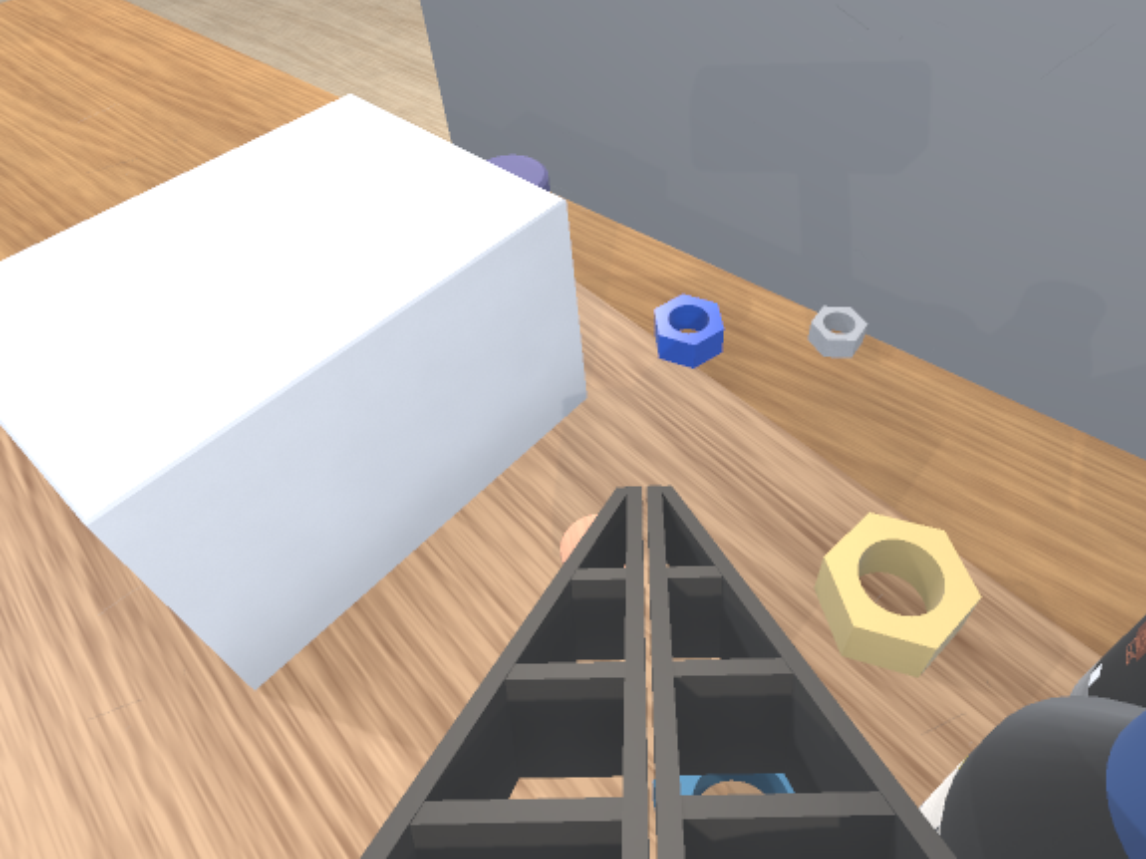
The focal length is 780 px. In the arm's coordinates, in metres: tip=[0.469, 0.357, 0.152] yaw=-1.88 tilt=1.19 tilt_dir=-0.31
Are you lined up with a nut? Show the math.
Nut: pixel (915, 567)
Spot straight below the gripper: (652, 777)
Gap right in the picture ≈ 0.083 m
Gap up in the picture ≈ 0.055 m
Picture right, in the arm's axes = (cos(yaw), sin(yaw)) = (cos(-1.88), sin(-1.88)) = (-0.304, -0.953)
Picture up, in the arm's axes = (-sin(yaw), cos(yaw)) = (0.953, -0.304)
Move = gap right · picture right + gap up · picture up = 0.083 · (-0.304, -0.953) + 0.055 · (0.953, -0.304) = (0.027, -0.096) m
Goal = tip + move = (0.469, 0.357) + (0.027, -0.096) = (0.496, 0.261) m
Length of the move = √(0.027² + (-0.096)²) = 0.100 m
Lined up (within 0.02 m)? 0.100 ≥ 0.02, so no
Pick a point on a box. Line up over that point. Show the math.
Box: pixel (291, 367)
Spot straight below the gripper: (652, 777)
Gap right in the picture ≈ -0.084 m
Gap up in the picture ≈ 0.068 m
Picture right, in the arm's axes = (cos(yaw), sin(yaw)) = (cos(-1.88), sin(-1.88)) = (-0.304, -0.953)
Picture up, in the arm's axes = (-sin(yaw), cos(yaw)) = (0.953, -0.304)
Move = gap right · picture right + gap up · picture up = -0.084 · (-0.304, -0.953) + 0.068 · (0.953, -0.304) = (0.090, 0.059) m
Goal = tip + move = (0.469, 0.357) + (0.090, 0.059) = (0.559, 0.416) m
Length of the move = √(0.090² + 0.059²) = 0.108 m
Lined up already (within 0.02 m)? 0.108 ≥ 0.02, so no
